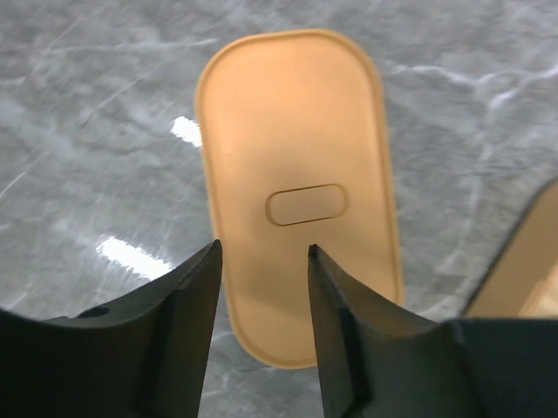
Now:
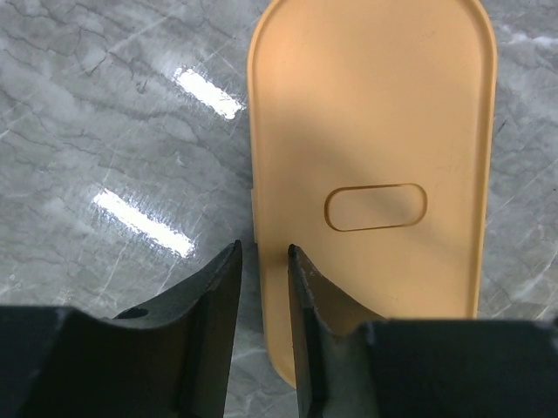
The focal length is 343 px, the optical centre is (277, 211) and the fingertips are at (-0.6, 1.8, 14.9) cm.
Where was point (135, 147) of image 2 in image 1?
[119, 175]
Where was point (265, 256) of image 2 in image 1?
[227, 253]
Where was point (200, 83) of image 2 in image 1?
[165, 123]
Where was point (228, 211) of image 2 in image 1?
[194, 218]
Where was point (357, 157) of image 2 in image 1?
[288, 167]
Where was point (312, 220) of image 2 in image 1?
[257, 219]
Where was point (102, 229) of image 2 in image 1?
[96, 241]
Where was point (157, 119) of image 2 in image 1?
[134, 153]
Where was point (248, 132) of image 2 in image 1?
[201, 156]
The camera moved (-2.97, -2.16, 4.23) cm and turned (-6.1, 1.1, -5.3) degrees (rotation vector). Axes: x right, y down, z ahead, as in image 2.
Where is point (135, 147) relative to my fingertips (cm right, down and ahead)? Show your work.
Same point in image 1: (119, 175)
Lens distortion: small
Corrected for the turn = (119, 175) rotated by (6.1, -1.1, 5.3) degrees = (114, 122)
Shift in y = 122 - 147 = -25 px
Pixels from centre = 122 - 211 = -89 px
Depth = (focal length * move down - pixels from centre * move ahead) / shift = (343 * (-2.16) - (-89) * 4.23) / (-25) = (-740.88 - (-376.47)) / (-25) = -364.41 / (-25) = 14.6 cm
Right of the camera = (x - centre x) * depth / focal length = (135 - 277) * 14.6 / 343 = -6.0 cm
Down from the camera = (y - centre y) * depth / focal length = (147 - 211) * 14.6 / 343 = -2.7 cm
From the fingertips = (right, down, depth) - fingertips = (-6.0, -2.7, 14.6) - (-0.6, 1.8, 14.9) = (-5.4, -4.5, -0.3) cm
Between the fingers? no
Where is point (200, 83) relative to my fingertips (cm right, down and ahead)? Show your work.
Same point in image 1: (165, 123)
Lens distortion: small
Corrected for the turn = (165, 123) rotated by (6.1, -1.1, 5.3) degrees = (164, 71)
Shift in x = 164 - 200 = -36 px
Pixels from centre = 164 - 277 = -113 px
Depth = (focal length * move right - pixels from centre * move ahead) / shift = (343 * (-2.97) - (-113) * 4.23) / (-36) = (-1018.71 - (-477.99)) / (-36) = -540.72 / (-36) = 15.0 cm
Right of the camera = (x - centre x) * depth / focal length = (200 - 277) * 15.0 / 343 = -3.4 cm
Down from the camera = (y - centre y) * depth / focal length = (83 - 211) * 15.0 / 343 = -5.6 cm
From the fingertips = (right, down, depth) - fingertips = (-3.4, -5.6, 15.0) - (-0.6, 1.8, 14.9) = (-2.8, -7.4, 0.1) cm
Between the fingers? no
